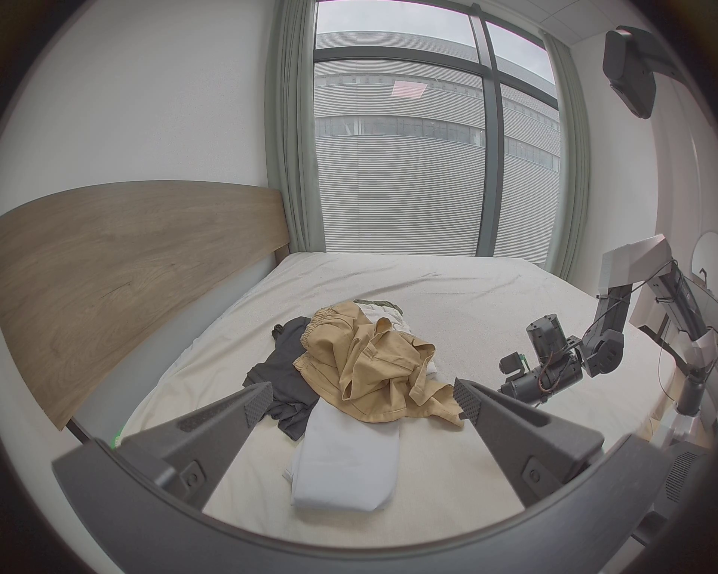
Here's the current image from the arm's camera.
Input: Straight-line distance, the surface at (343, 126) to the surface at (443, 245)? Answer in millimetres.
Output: 1247 millimetres
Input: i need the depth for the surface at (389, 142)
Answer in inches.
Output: 49.3 inches
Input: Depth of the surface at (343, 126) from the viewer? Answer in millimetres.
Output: 1212 millimetres
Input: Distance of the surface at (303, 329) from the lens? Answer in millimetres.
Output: 520 millimetres
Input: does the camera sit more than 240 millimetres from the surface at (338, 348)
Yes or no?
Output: yes
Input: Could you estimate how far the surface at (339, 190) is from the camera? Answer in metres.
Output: 1.397 metres
